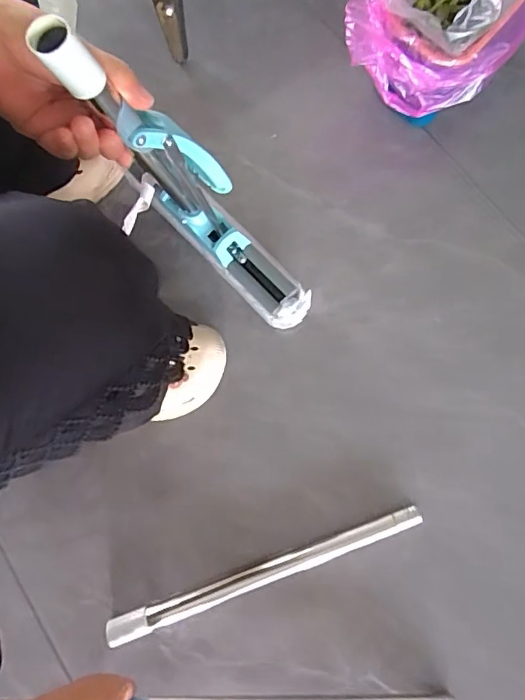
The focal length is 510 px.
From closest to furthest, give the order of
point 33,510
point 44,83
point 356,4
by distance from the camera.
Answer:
point 44,83 < point 356,4 < point 33,510

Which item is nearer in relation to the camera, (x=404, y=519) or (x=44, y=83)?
(x=44, y=83)

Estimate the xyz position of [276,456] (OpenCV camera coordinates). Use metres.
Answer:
(0.019, 0.126, 0.650)

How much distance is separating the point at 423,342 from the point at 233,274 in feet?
0.865

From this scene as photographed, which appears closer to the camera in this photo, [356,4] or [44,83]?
[44,83]

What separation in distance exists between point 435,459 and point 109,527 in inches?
15.51

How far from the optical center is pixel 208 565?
61.6 cm

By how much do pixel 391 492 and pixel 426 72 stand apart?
19.72 inches

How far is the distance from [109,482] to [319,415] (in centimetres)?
26.2

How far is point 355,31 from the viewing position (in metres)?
0.550

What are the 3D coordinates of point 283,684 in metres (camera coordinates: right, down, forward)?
(0.025, 0.352, 0.602)

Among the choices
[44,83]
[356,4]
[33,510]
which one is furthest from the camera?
[33,510]

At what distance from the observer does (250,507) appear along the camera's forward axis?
0.632 metres

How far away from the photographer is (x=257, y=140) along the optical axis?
2.314ft

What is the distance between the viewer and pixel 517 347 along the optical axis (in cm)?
66.2

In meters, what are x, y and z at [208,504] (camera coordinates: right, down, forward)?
(-0.061, 0.176, 0.632)

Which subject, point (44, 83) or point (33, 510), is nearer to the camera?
point (44, 83)

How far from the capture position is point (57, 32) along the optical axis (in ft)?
0.847

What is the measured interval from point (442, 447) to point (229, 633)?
32.1cm

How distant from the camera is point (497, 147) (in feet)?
2.250

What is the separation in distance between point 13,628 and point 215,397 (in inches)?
12.68

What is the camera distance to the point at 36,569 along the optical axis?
62.9cm

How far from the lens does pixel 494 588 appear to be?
2.054 ft
